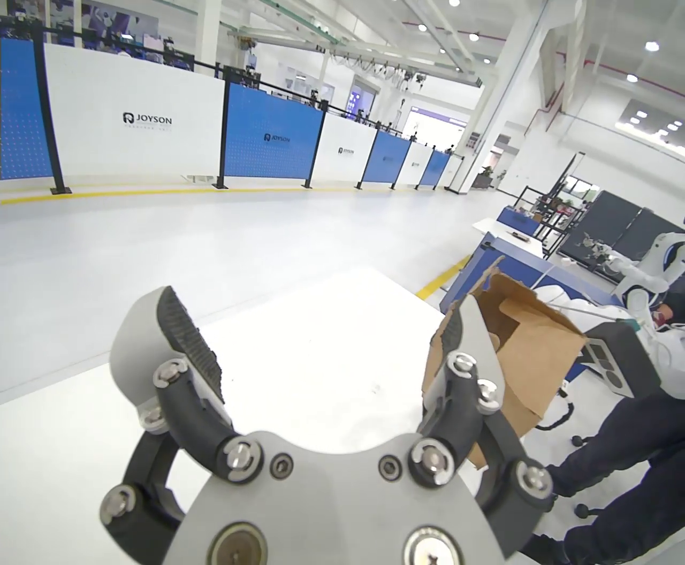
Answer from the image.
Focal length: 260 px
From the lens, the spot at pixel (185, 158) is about 8 ft away.
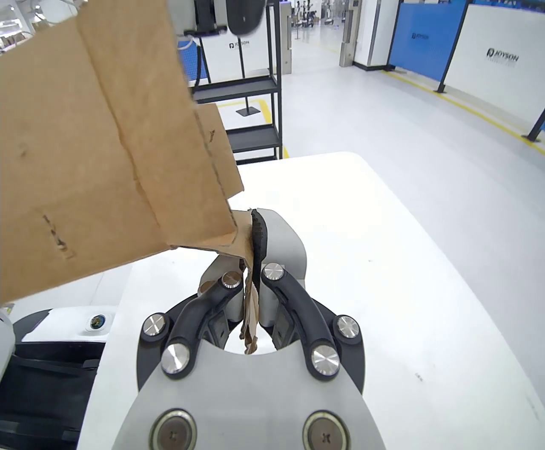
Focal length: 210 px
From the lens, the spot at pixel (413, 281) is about 1 ft away.
